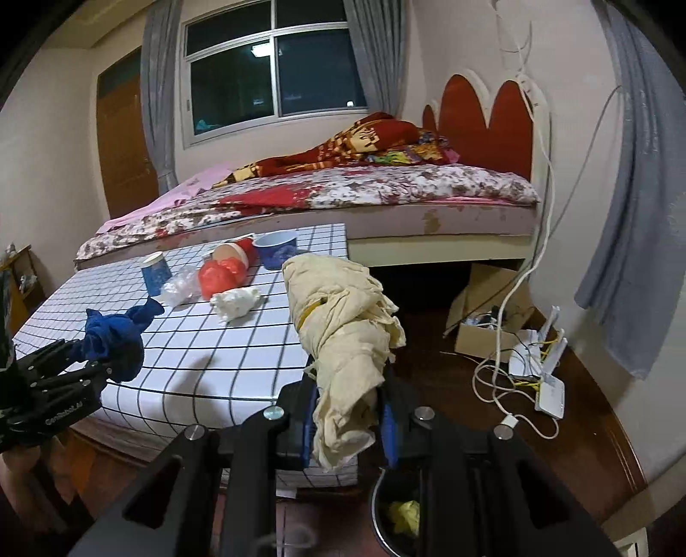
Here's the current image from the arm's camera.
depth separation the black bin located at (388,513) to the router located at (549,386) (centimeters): 18.9
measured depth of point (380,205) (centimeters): 70.4
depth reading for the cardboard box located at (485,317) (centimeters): 87.7
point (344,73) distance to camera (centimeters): 157.3
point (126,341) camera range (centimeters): 14.2
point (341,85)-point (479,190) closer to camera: point (479,190)
